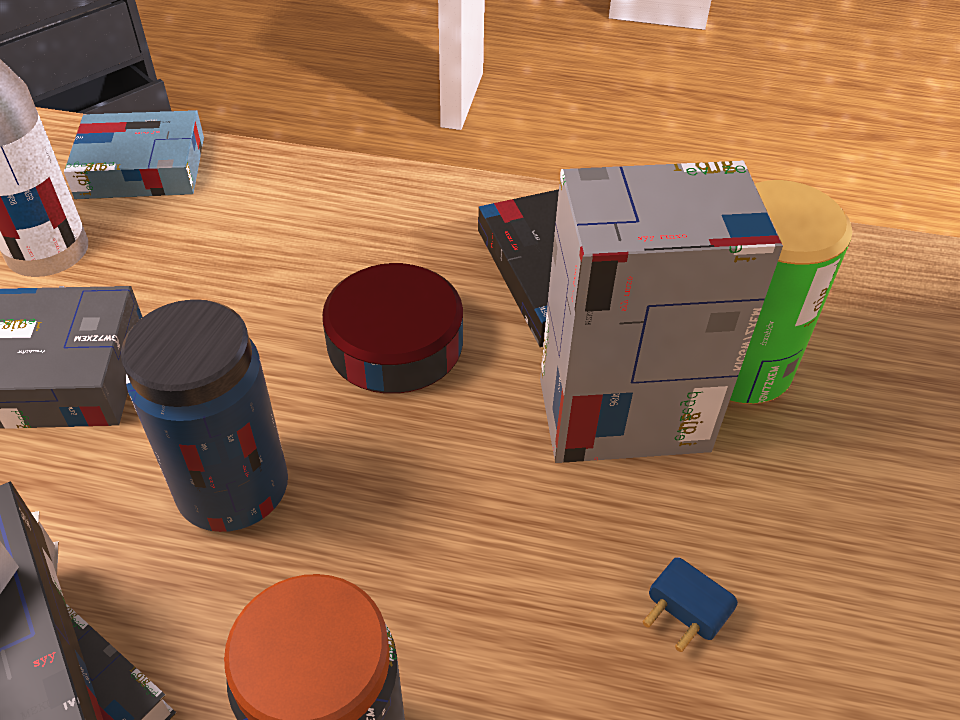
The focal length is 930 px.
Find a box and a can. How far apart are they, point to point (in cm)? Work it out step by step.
Box: at (135, 155), depth: about 66.9 cm
Can: at (393, 327), depth: about 54.8 cm
Gap in the image plane: about 23.5 cm
Depth gap = 66.9 - 54.8 = 12.1 cm
Total distance = sqrt(gap in the image plane^2 + depth gap^2) = sqrt(23.5^2 + 12.1^2) = 26.4 cm
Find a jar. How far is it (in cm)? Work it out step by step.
Pixel: (206, 413)
Edge pixels: (145, 431), (269, 400)
Apparent size = sqrt((269 - 145)^2 + (431 - 400)^2) = 128 px
Physical size: about 5.8 cm
Depth = focal length * physical size / apparent size = 930 * 5.8 / 128 = 42.1 cm
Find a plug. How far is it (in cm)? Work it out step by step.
Pixel: (690, 601)
Edge pixels: (653, 583), (717, 632)
Apparent size = sqrt((717 - 653)^2 + (632 - 583)^2) = 81 px
Physical size: about 3.8 cm
Depth = focal length * physical size / apparent size = 930 * 3.8 / 81 = 43.6 cm
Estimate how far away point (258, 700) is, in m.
0.318
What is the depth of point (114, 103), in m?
1.731
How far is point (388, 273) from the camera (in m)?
0.579
